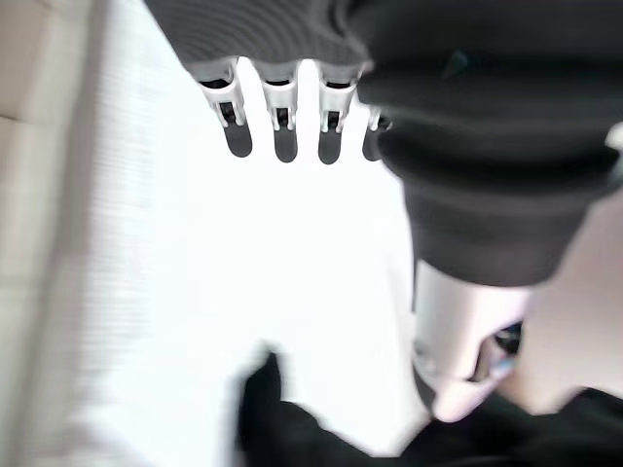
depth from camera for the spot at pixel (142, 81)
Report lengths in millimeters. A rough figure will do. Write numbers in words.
three hundred sixty-seven millimetres
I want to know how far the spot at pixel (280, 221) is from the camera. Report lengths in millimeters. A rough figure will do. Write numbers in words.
four hundred fifty-five millimetres
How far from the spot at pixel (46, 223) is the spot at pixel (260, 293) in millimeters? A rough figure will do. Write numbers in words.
two hundred sixty-six millimetres
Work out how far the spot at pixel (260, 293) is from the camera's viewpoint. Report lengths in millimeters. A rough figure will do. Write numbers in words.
three hundred eighty-five millimetres
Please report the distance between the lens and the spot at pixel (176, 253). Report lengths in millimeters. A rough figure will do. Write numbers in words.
three hundred twenty-two millimetres
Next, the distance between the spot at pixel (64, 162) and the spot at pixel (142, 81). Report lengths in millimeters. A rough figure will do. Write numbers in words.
one hundred thirty-nine millimetres
